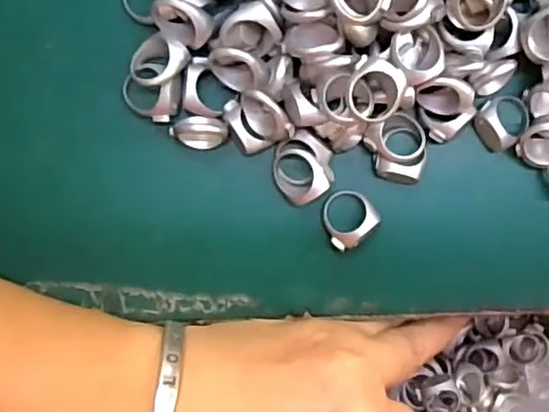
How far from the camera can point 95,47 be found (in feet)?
0.847

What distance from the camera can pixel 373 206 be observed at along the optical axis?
25.7cm

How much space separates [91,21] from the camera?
0.851ft

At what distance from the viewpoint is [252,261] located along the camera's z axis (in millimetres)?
262

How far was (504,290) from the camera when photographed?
0.858ft

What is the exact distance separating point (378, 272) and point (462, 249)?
0.038m

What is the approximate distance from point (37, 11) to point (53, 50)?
0.016 metres

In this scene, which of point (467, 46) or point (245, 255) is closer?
point (467, 46)

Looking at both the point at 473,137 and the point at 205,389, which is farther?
the point at 473,137

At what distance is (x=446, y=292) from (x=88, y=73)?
0.169m

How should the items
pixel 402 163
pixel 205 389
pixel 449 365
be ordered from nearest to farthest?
pixel 205 389 → pixel 402 163 → pixel 449 365

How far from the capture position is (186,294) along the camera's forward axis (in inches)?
10.35

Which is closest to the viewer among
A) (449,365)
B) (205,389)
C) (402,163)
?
(205,389)

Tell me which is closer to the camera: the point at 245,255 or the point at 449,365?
the point at 245,255

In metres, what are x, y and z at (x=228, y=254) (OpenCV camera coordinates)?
(-0.018, 0.020, 0.263)

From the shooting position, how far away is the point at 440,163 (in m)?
0.260

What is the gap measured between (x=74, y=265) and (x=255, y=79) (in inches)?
4.10

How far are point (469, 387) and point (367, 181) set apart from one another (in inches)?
6.13

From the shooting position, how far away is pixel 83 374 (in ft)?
0.713

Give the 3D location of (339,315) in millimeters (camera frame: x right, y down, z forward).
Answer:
(28, 46, 262)

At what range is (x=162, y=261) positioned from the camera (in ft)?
0.862

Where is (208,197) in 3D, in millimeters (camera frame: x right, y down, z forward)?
(-26, -3, 262)

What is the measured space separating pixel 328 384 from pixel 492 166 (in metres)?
0.115
